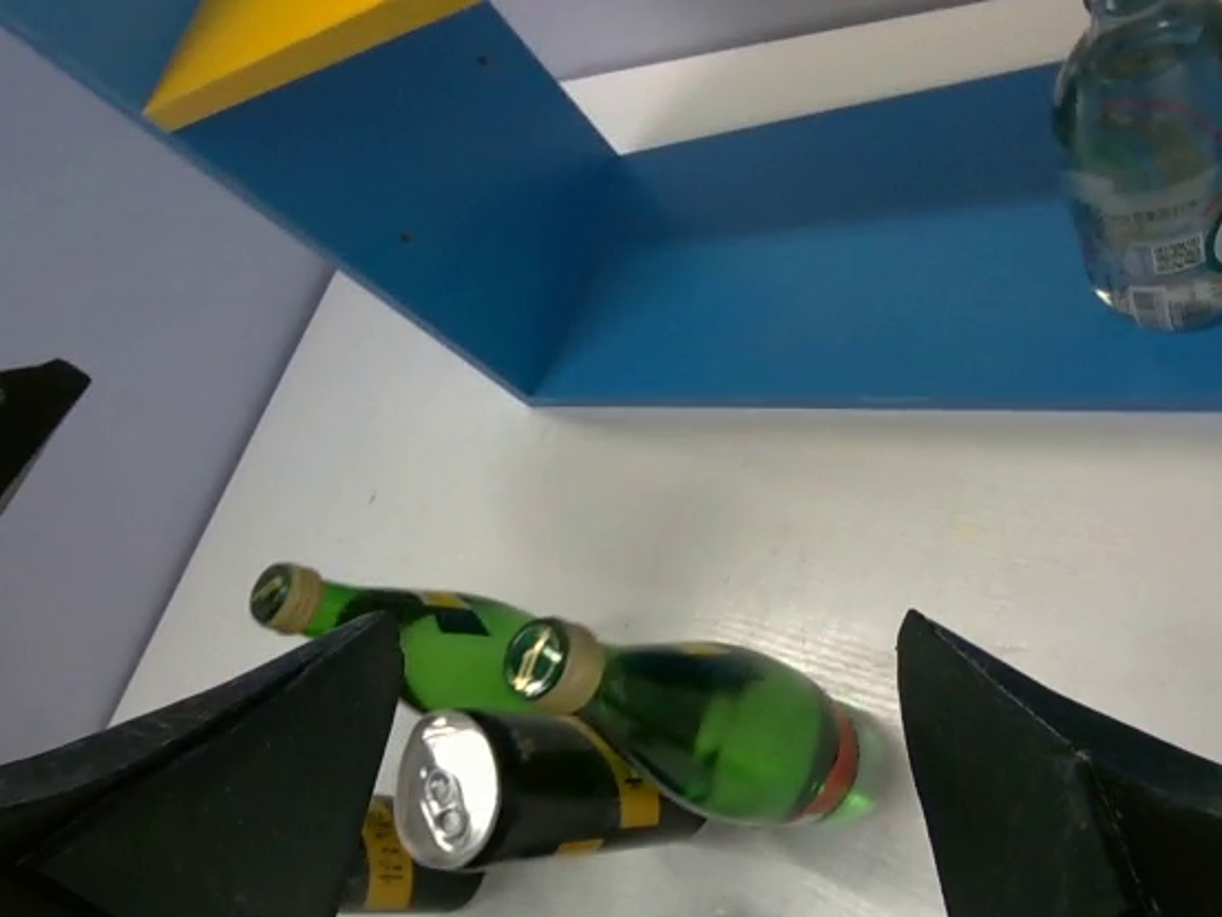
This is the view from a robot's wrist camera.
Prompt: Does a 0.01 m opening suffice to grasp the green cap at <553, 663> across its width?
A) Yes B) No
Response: B)

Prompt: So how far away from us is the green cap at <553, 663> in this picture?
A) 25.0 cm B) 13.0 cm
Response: A)

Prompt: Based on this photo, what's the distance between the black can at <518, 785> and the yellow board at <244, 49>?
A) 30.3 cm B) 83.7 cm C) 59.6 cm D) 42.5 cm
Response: A)

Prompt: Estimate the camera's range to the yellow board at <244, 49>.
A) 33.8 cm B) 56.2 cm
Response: A)

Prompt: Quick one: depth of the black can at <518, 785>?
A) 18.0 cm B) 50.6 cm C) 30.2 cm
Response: C)

